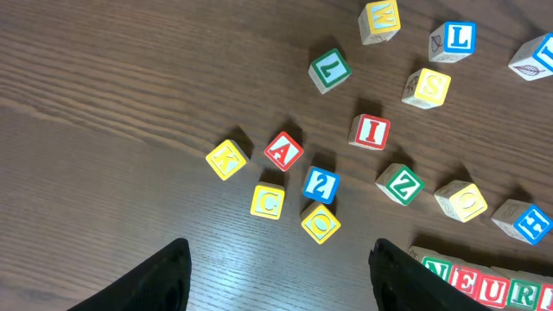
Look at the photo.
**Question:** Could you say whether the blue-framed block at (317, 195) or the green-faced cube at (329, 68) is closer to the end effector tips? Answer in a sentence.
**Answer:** Between the blue-framed block at (317, 195) and the green-faced cube at (329, 68), the closer to the fingers is the blue-framed block.

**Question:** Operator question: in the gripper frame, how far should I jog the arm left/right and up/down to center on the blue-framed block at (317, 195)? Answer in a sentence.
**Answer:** Move the gripper 39 millimetres to the right and 85 millimetres down.

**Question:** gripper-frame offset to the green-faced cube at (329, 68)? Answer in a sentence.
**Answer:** Shift 50 millimetres to the right, 28 millimetres up and 212 millimetres forward.

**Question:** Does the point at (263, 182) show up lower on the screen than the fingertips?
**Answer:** No.

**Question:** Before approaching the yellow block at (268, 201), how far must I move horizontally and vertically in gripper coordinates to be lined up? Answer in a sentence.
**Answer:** The gripper should go 9 millimetres to the left and 90 millimetres down.

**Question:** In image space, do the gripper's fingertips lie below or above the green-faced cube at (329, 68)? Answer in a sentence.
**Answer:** The gripper's fingertips appear below the green-faced cube at (329, 68) in the image.

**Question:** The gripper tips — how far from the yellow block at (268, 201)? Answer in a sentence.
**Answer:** Measured from the fingertips, the yellow block at (268, 201) is 182 millimetres away.

